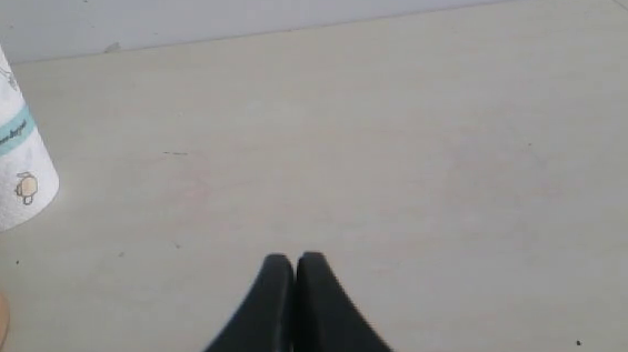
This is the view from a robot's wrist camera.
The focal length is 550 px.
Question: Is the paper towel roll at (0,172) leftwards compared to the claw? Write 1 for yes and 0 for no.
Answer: 1

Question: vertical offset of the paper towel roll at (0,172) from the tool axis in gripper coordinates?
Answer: 8.4 cm down

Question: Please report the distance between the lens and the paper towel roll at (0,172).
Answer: 39.9 cm

